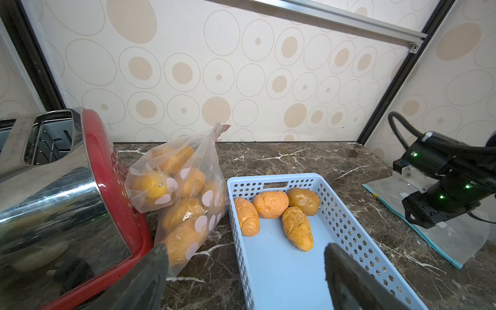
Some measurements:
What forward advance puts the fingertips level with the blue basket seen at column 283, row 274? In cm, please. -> Close to 13.5 centimetres.
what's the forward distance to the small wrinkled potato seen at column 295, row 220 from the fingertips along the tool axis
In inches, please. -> 8.3 inches from the fingertips.
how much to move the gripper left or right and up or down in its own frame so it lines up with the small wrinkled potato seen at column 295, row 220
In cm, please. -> In the end effector's frame, pointing the fingers straight at the small wrinkled potato seen at column 295, row 220 calls for a shift of 10.6 centimetres right and 19.9 centimetres down.
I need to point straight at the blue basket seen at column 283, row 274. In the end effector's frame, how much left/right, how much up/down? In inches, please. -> To center the blue basket seen at column 283, row 274 on the tool axis, the gripper moves 2.8 inches right and 9.9 inches down.
